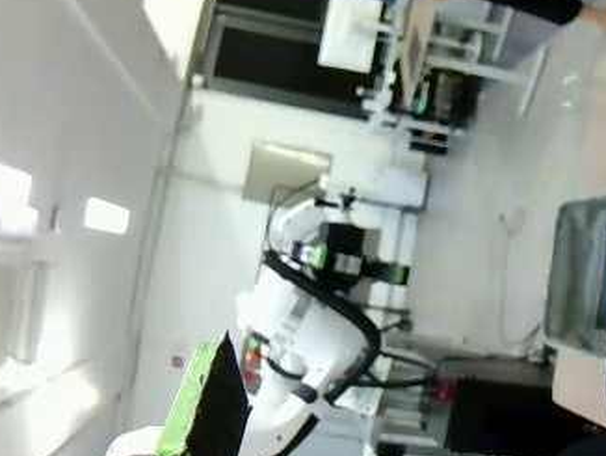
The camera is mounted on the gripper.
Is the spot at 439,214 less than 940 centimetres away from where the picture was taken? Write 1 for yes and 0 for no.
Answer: 1
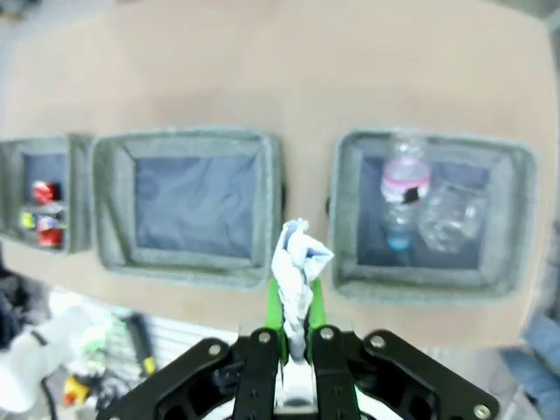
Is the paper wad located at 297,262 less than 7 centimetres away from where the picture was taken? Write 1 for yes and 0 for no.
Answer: 0
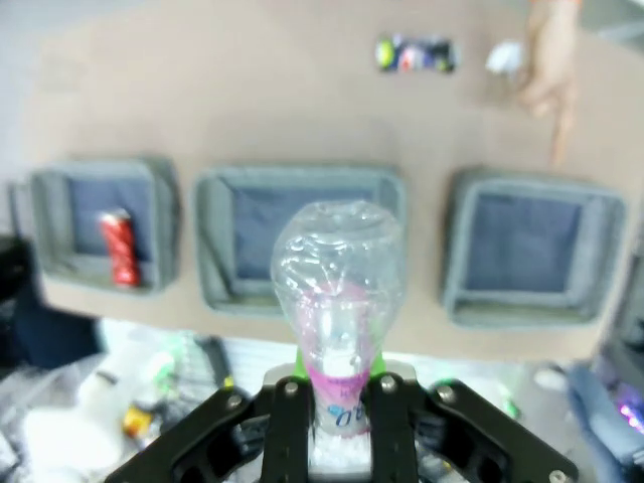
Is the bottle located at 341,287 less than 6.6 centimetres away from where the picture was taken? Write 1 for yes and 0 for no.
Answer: 0
